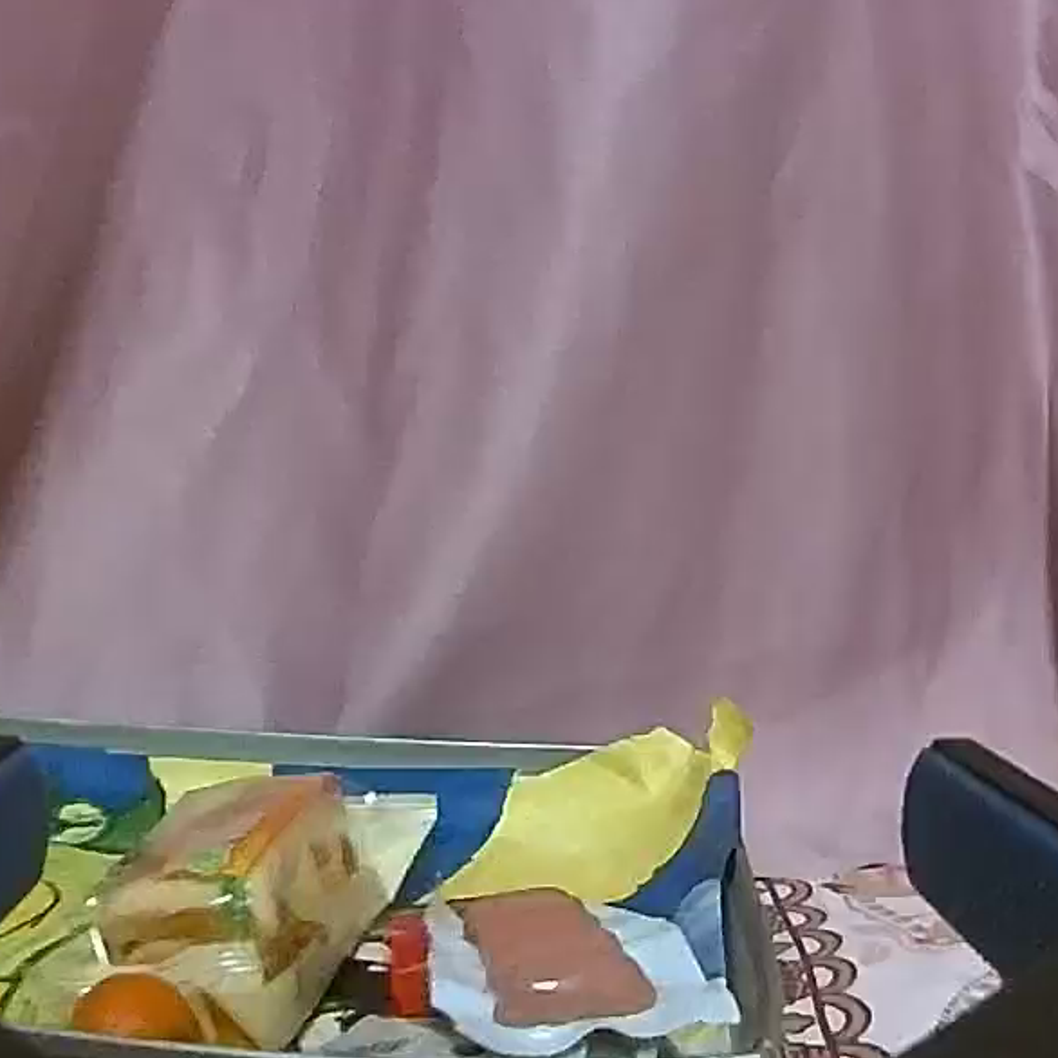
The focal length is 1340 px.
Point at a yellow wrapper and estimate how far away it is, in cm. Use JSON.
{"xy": [611, 782], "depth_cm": 49.7}
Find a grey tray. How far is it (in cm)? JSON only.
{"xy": [719, 1053], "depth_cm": 26.6}
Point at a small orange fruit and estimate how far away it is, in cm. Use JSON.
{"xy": [132, 1008], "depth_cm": 29.3}
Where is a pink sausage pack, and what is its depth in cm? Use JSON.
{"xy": [556, 972], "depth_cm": 28.4}
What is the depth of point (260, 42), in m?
0.606
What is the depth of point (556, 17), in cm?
53.9
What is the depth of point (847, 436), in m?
0.601
